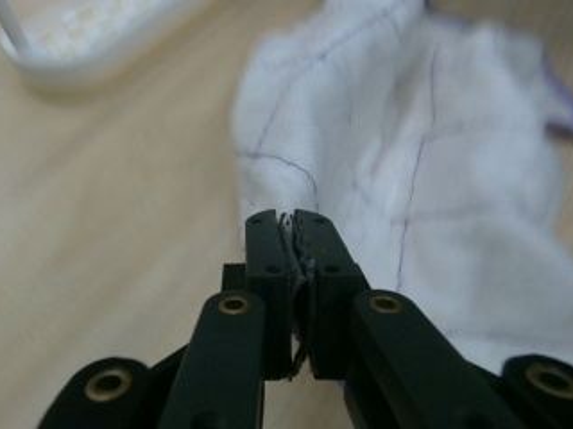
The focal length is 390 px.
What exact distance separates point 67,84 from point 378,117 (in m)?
0.161

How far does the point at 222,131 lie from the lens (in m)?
0.197

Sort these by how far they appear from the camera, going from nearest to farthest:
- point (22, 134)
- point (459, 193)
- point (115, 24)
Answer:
point (459, 193) < point (22, 134) < point (115, 24)

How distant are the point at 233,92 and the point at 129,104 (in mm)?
57

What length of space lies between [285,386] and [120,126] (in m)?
0.150

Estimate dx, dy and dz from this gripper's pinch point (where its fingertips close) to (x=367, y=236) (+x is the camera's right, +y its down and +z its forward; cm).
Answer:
(3.0, 0.2, 3.8)

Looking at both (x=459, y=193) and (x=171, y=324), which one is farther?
(x=459, y=193)

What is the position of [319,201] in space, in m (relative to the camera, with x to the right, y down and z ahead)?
(0.012, -0.005, 0.148)

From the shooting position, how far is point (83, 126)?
194 millimetres

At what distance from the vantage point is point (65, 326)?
13.6 centimetres

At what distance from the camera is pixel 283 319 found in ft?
0.248

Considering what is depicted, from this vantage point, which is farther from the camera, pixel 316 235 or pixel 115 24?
pixel 115 24

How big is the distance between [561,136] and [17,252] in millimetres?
262

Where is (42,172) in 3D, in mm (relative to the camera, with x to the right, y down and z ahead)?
(-117, -20, 175)

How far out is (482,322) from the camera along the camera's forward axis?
0.406ft

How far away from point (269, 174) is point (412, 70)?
0.123 m

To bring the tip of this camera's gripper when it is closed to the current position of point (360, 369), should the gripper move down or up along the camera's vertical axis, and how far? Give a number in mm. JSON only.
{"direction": "down", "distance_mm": 22}

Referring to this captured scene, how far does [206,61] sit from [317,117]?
0.340 feet

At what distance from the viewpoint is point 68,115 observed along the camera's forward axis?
0.198 m

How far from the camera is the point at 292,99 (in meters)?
0.164

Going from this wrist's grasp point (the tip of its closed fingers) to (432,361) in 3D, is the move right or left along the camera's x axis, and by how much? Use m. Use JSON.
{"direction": "right", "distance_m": 0.020}

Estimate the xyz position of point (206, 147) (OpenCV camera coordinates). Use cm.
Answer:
(-4.0, -3.3, 19.0)

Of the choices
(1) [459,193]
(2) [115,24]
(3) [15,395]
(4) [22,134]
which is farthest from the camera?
(2) [115,24]

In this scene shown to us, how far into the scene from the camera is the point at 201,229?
163mm

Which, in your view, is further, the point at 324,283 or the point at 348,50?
the point at 348,50

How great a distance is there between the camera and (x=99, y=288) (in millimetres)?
145

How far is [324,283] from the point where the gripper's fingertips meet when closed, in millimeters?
37
